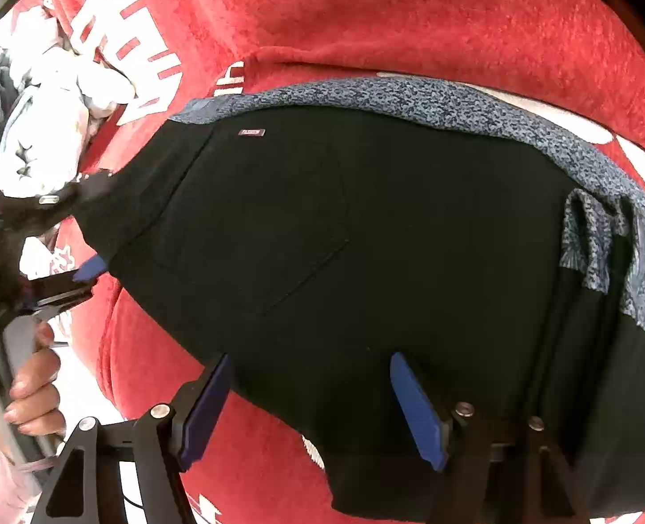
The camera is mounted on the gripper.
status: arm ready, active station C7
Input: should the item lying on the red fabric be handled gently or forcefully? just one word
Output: gently
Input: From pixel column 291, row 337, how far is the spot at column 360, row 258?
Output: Around 49 mm.
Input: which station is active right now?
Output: station C7
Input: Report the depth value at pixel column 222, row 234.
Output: It's about 148 mm away.
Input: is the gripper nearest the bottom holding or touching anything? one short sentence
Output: its blue-tipped jaws are open around the black fabric, and at least one tip seems to be touching it.
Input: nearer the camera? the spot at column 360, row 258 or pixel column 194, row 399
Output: Pixel column 194, row 399, I think.
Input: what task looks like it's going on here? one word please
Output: folding
